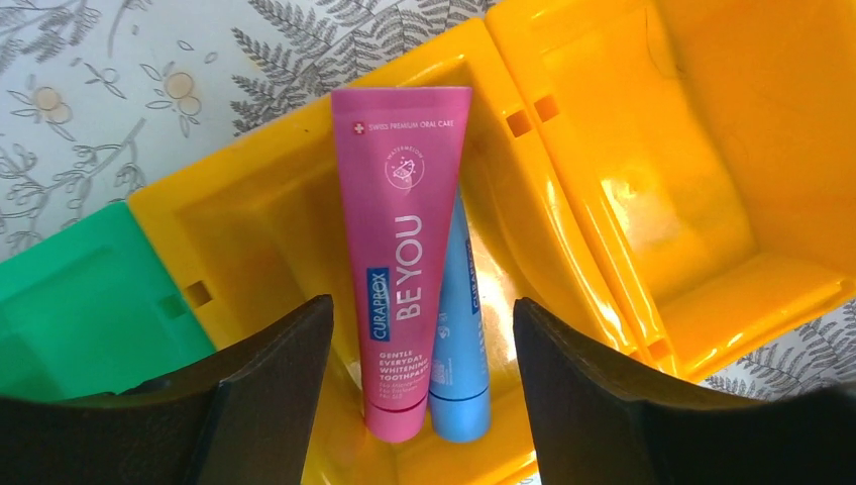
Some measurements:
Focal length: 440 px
- What about the yellow bin @ column 690, row 95, within 8.9 centimetres of the jaw tips?
- no
